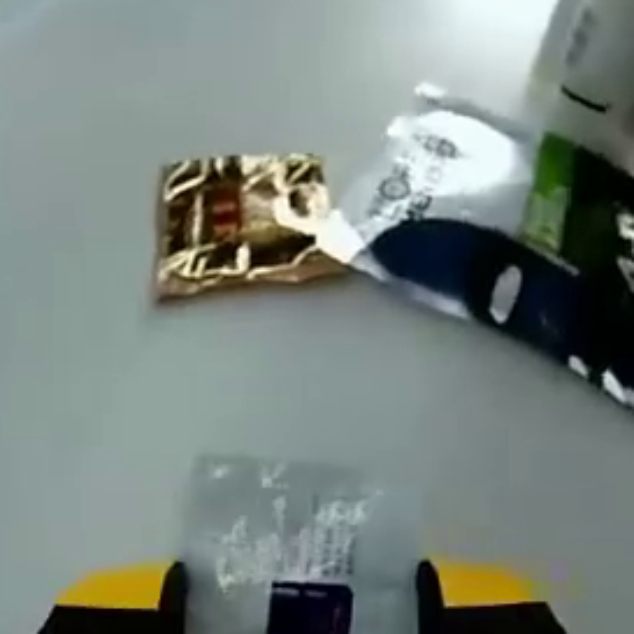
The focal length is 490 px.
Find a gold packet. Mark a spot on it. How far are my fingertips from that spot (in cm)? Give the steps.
Where the fingertips would meet: pixel (272, 542), depth ~ 12.4 cm
Gold packet: pixel (238, 217), depth ~ 16.9 cm
Ahead = object depth - fingertip depth = 16.9 - 12.4 = 4.5 cm
Right of the fingertips ~ -1.3 cm
Down from the fingertips ~ -9.8 cm
Straight-line distance = sqrt(ahead**2 + right**2 + down**2) = sqrt(4.5**2 + (-1.3)**2 + (-9.8)**2) = 10.9 cm
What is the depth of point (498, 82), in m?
0.210
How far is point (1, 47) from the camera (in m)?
0.246
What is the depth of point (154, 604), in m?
0.084
